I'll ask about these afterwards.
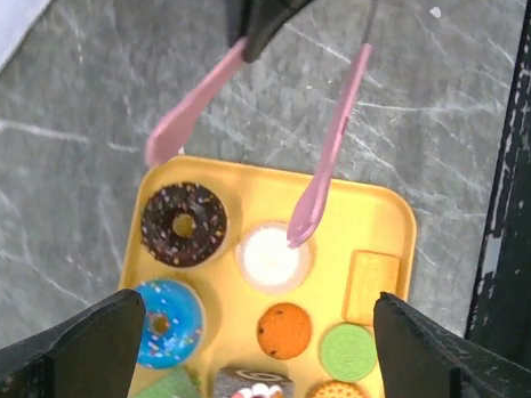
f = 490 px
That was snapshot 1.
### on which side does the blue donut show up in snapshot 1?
Left

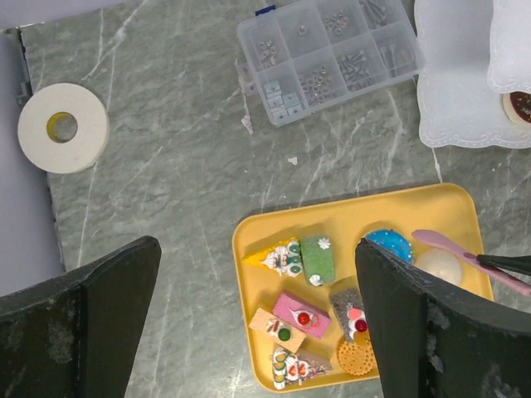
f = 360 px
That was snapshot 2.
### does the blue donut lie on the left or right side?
Right

